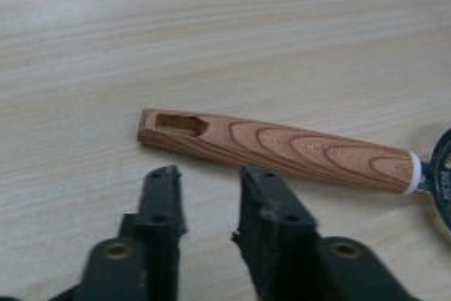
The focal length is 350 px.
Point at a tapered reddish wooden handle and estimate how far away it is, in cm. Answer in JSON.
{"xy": [240, 141], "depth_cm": 17.1}
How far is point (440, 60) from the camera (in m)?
0.228
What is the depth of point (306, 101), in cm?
20.4
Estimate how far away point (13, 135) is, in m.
0.168
